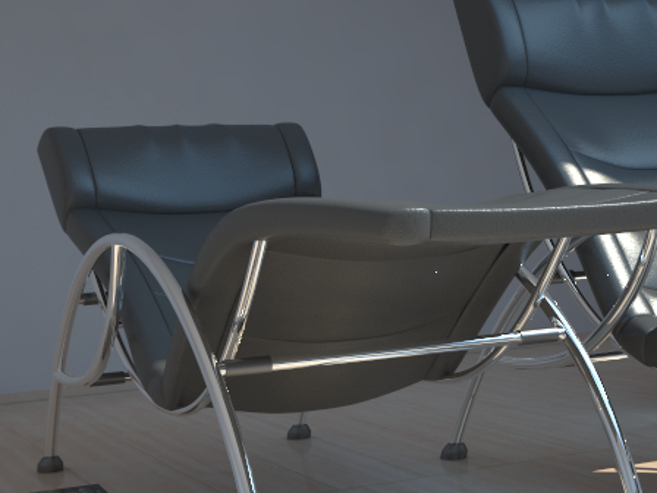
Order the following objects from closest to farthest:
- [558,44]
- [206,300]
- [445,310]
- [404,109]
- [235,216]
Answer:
[235,216] → [206,300] → [445,310] → [558,44] → [404,109]

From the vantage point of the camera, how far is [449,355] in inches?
115

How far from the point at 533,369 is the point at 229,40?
282cm

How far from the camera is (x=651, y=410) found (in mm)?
4131

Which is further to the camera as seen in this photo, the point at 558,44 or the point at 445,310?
the point at 558,44

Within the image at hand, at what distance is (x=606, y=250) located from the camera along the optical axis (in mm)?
2971

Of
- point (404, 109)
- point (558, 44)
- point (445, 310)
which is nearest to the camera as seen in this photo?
point (445, 310)

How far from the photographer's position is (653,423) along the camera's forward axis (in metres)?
3.89

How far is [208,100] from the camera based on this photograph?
5495mm

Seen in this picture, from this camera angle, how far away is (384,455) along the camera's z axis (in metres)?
3.62

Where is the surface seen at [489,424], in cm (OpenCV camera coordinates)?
(50, 56, 403)

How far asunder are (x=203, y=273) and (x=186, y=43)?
10.5ft

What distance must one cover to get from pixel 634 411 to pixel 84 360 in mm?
2284

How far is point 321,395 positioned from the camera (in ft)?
9.26

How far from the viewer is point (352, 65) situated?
5761 millimetres

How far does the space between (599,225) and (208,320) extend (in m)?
0.87

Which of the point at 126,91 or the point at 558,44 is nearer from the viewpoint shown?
the point at 558,44

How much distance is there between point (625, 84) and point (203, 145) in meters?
1.15

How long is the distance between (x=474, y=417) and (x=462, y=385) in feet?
2.53

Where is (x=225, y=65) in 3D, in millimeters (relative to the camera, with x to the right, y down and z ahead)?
(-430, -755, 5522)

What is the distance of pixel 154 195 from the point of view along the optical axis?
3483mm

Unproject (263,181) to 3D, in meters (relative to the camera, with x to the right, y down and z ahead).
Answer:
(-0.18, -0.18, 3.61)

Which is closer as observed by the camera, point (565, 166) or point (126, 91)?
point (565, 166)
